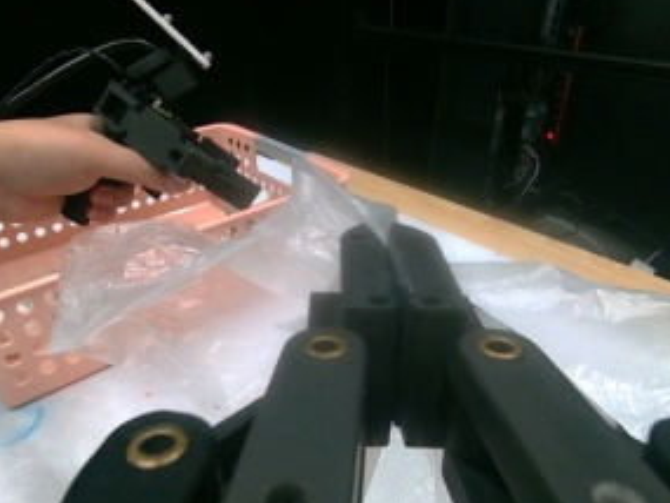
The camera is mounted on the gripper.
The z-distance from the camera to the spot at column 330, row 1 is 4.3 ft.
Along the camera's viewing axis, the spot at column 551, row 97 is 6.2 ft out.
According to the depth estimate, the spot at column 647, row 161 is 5.3 ft from the camera.
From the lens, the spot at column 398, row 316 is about 0.3 ft away.
